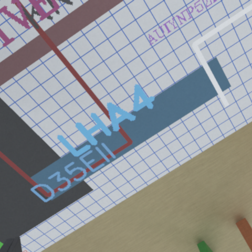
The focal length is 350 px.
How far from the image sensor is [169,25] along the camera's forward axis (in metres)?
0.207

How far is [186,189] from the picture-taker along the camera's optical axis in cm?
153.5

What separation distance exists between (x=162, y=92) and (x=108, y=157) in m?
0.061

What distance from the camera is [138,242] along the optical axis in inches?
65.25

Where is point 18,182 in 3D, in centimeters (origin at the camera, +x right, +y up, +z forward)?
(-7.5, -3.9, 24.7)

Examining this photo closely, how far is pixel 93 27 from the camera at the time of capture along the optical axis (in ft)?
0.658

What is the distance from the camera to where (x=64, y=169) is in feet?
0.811

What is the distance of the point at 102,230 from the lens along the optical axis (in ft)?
5.172

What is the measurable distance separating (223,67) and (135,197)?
1330mm

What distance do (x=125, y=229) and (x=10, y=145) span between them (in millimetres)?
1445

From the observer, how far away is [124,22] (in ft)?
0.663

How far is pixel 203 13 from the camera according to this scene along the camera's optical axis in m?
0.206

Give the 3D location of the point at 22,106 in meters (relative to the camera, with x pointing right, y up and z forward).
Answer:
(-0.064, 0.012, 0.219)

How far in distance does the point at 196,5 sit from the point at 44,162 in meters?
0.143

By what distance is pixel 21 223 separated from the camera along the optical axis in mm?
266

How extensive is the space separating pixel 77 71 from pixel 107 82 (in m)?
0.020

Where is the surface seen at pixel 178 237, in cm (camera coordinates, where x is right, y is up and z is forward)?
(25.7, -54.8, 168.5)
